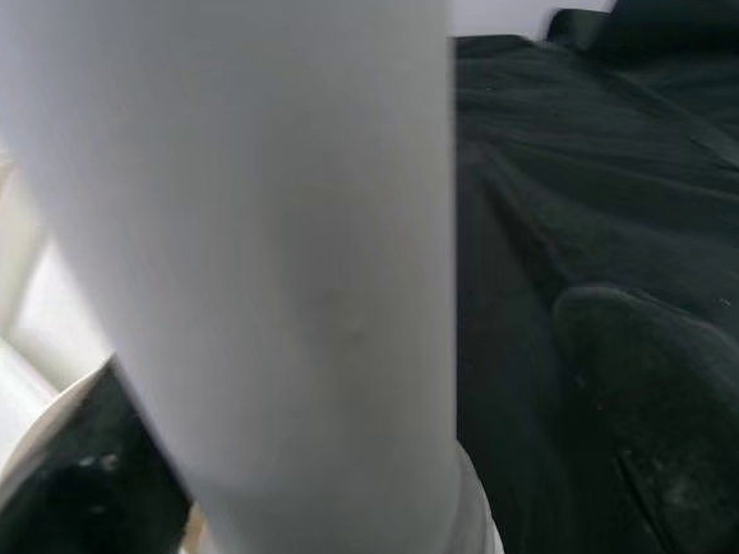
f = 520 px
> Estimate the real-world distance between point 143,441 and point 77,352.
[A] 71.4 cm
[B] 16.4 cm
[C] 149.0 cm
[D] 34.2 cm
B
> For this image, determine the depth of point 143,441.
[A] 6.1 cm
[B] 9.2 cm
A
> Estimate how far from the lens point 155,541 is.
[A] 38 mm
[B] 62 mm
B
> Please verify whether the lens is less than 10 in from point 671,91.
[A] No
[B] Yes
A
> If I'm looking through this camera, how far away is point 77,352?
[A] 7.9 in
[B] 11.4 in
A
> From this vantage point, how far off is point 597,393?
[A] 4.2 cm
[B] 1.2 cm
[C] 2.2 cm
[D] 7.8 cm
D
